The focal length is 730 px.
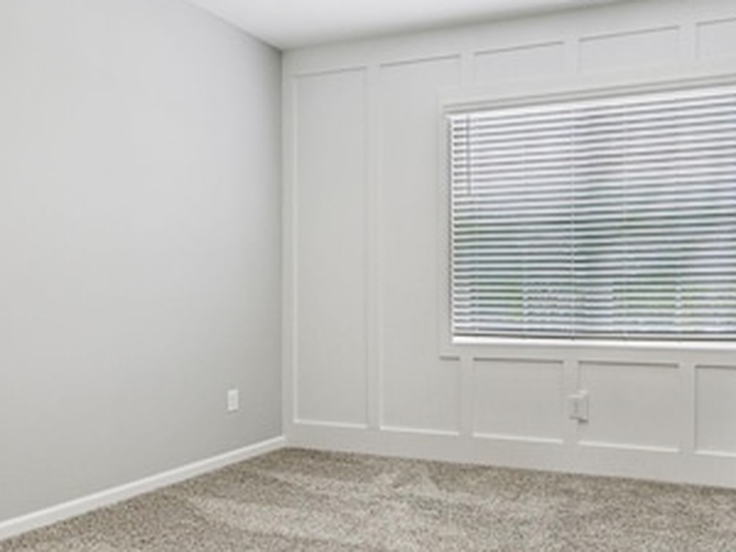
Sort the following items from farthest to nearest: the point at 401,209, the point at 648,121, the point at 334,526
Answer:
the point at 401,209 → the point at 648,121 → the point at 334,526

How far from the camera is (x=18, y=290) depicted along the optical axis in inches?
127

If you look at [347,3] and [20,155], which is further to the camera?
[347,3]

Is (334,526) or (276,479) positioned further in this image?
(276,479)

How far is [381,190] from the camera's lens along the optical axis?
443 centimetres

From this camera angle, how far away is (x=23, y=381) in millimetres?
3238

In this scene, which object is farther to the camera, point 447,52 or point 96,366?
point 447,52

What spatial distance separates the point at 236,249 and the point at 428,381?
4.43ft

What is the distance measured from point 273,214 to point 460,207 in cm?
120

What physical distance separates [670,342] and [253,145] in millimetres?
2662

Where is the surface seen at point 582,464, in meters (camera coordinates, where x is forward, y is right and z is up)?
(3.80, 1.17, -1.02)

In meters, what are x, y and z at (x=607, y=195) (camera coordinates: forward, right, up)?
(3.79, 1.30, 0.44)

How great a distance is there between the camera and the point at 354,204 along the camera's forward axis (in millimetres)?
4510

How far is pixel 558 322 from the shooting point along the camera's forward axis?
12.9ft

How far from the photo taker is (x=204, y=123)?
13.7 feet

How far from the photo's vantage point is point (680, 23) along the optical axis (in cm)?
356

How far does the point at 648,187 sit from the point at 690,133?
34 centimetres

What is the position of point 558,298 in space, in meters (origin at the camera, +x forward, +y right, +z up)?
(3.94, 1.07, -0.12)

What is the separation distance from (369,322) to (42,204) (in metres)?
1.85

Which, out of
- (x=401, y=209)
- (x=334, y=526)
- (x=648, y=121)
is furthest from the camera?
(x=401, y=209)

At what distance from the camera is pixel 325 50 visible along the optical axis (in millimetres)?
4627

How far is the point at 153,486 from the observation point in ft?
12.5

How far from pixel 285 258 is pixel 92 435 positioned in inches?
64.5
